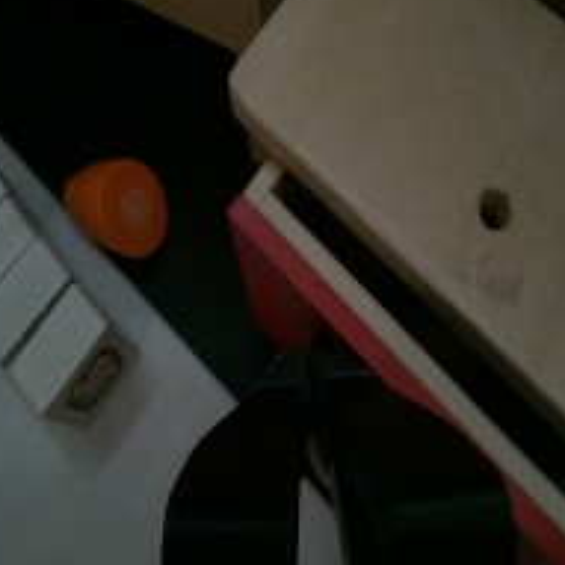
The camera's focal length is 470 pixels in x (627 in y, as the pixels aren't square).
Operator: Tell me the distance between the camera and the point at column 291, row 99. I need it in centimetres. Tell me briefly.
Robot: About 12.5 centimeters from the camera.
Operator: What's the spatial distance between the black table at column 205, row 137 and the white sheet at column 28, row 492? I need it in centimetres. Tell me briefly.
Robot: ~16.2 centimeters
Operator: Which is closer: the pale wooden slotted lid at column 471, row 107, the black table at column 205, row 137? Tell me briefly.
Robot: Going with the pale wooden slotted lid.
